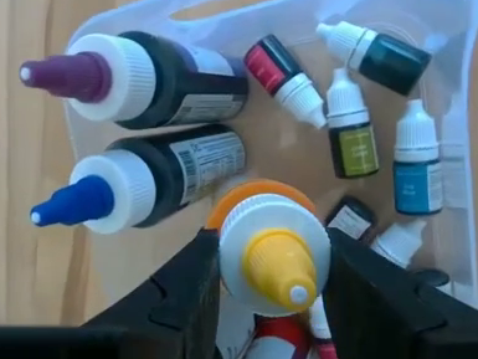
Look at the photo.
Splitting the picture with one vertical line so the food coloring bottle located at 144,81 and the yellow cap located at 279,270 land on different sides, which side gets the yellow cap located at 279,270: left or right? Answer: right
If y increases upward from the bottom of the image, is the y of the food coloring bottle located at 144,81 minus the y of the yellow cap located at 279,270 positive or negative? Answer: positive
Always grabbing the rightmost remaining item in view, which of the yellow cap located at 279,270 or the food coloring bottle located at 144,81 gets picked second? Answer: the food coloring bottle
Would the lens need a longer focus distance for the food coloring bottle located at 144,81 than for the yellow cap located at 279,270? Answer: yes
